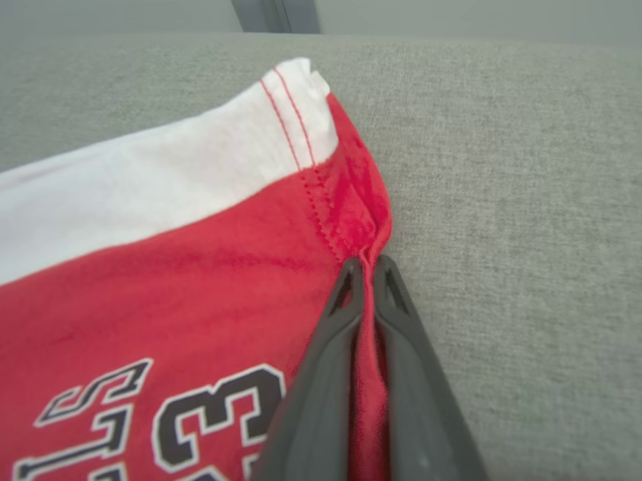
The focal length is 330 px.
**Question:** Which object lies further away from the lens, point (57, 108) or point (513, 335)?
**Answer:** point (57, 108)

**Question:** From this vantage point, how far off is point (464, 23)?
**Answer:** 14.9 inches

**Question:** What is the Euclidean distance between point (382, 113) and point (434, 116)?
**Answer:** 0.8 inches

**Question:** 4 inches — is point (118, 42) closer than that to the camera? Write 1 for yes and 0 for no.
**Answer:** 0

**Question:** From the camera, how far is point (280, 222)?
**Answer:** 4.3 inches

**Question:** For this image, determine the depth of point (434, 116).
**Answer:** 4.8 inches

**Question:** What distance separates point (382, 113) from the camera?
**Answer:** 5.0 inches

